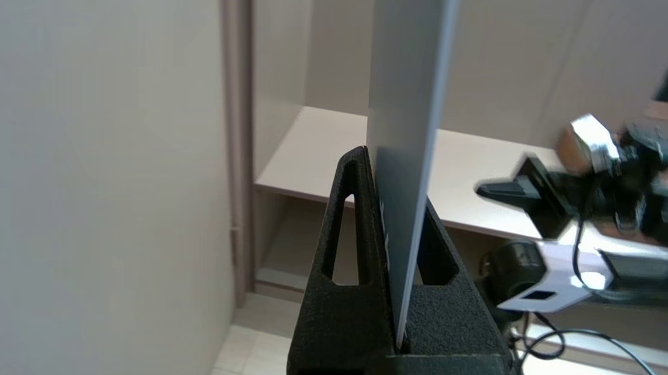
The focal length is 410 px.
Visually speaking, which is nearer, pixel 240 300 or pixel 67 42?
pixel 67 42

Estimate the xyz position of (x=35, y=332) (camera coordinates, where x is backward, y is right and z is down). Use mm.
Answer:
(-418, -305, 148)

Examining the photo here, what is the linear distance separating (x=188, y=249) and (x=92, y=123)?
356mm

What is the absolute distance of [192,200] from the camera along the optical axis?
721 mm

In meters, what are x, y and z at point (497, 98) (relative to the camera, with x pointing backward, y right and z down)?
(-1.160, 0.465, -0.256)

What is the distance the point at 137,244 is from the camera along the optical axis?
0.57 metres

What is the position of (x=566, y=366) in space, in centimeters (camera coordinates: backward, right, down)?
(-105.6, 59.8, 46.2)

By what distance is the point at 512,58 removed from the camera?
108.9cm

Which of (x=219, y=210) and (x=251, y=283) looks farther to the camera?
(x=251, y=283)

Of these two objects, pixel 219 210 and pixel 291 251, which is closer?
pixel 219 210

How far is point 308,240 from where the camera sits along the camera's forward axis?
1.21 metres

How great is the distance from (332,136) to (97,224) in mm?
744

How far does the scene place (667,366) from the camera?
3.449 feet

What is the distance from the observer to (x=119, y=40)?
45.6cm

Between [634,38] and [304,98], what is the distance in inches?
34.76

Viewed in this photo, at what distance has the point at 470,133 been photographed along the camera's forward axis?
4.069ft

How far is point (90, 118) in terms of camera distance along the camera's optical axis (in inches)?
17.15

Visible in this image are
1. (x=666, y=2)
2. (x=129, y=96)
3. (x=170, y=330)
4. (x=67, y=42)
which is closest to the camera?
(x=67, y=42)

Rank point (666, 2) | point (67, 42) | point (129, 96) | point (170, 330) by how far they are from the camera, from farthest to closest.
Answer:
point (666, 2) → point (170, 330) → point (129, 96) → point (67, 42)

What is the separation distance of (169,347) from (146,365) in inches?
2.99

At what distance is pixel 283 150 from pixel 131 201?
0.57m

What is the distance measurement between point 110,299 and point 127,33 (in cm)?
33.5

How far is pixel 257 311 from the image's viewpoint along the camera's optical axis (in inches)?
42.73
